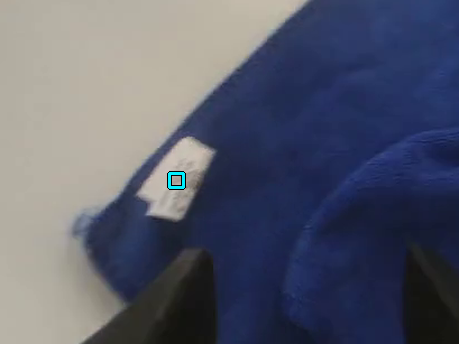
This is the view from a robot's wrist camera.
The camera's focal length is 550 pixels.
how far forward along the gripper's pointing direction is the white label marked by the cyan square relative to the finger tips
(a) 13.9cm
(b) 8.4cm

b

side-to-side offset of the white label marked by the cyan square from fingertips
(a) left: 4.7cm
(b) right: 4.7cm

a

